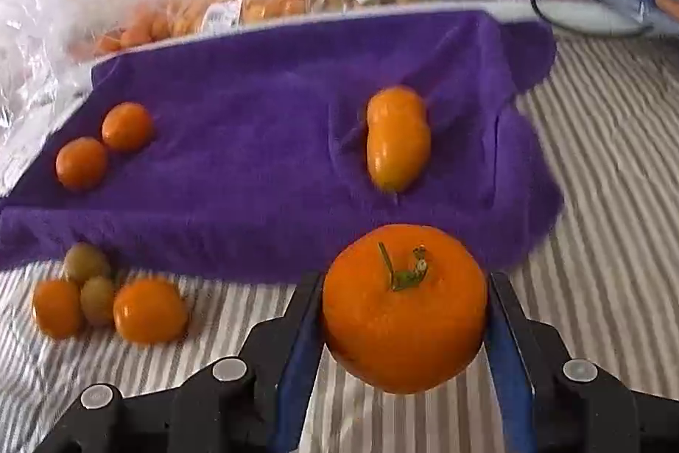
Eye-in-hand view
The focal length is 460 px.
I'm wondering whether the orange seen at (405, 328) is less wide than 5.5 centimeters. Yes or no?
yes

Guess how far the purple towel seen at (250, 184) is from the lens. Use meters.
0.251 meters

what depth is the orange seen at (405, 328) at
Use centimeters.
9.5 centimeters

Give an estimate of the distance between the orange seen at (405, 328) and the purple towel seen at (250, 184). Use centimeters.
18.1 centimeters

